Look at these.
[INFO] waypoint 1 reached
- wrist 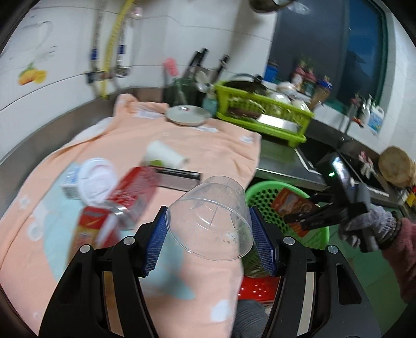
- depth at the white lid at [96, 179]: 227 mm.
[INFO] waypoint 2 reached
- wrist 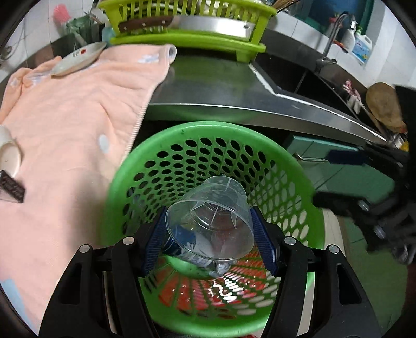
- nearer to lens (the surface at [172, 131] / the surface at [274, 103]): The surface at [172, 131].
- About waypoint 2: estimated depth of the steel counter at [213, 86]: 243 mm.
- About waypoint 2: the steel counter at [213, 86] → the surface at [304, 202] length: 231 mm.
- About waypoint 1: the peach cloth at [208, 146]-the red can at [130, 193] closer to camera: The red can.
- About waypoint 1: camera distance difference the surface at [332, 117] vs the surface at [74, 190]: 546 mm.
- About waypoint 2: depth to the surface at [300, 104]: 274 mm.
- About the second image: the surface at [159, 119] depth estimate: 215 mm.
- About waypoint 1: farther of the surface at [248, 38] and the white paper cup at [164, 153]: The surface at [248, 38].
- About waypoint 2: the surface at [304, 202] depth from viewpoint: 198 mm.
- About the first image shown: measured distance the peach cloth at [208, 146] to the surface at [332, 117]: 889 mm.
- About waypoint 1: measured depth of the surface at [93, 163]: 226 mm.
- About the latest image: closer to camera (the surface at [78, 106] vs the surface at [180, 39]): The surface at [78, 106].
